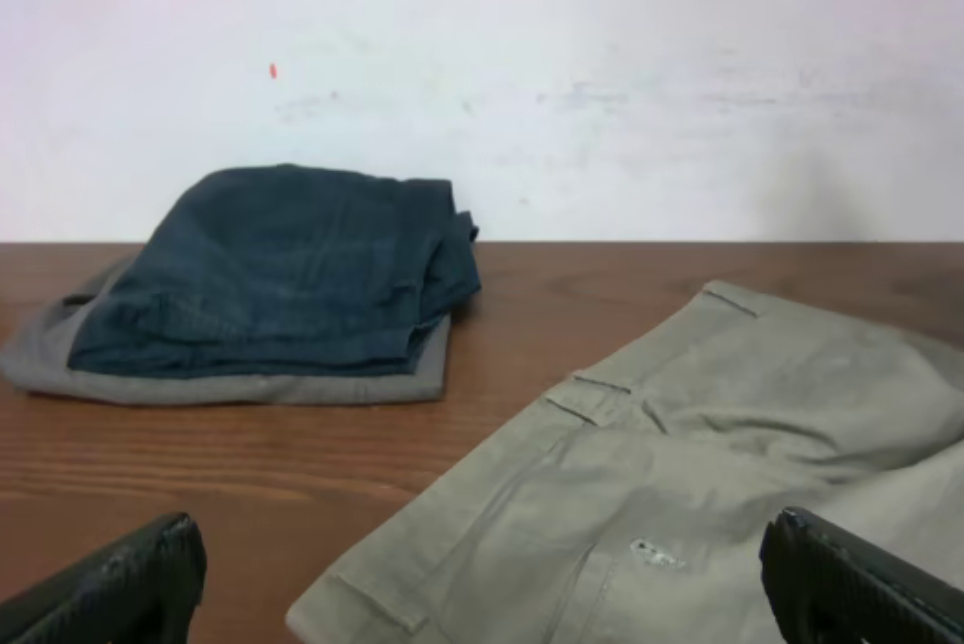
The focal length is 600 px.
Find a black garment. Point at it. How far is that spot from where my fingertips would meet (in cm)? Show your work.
Where the fingertips would meet: at (480, 542), depth ≈ 9.5 cm
Black garment: at (301, 272), depth ≈ 45.2 cm
Forward = object depth − fingertip depth = 45.2 − 9.5 = 35.7 cm
Right of the fingertips ≈ -13.9 cm
Down from the fingertips ≈ -7.8 cm
Total distance = √(forward² + right² + down²) = √(35.7² + (-13.9)² + (-7.8)²) = 39.1 cm
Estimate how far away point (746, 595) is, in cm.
22.7
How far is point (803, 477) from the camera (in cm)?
31.0
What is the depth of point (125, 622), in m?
0.075
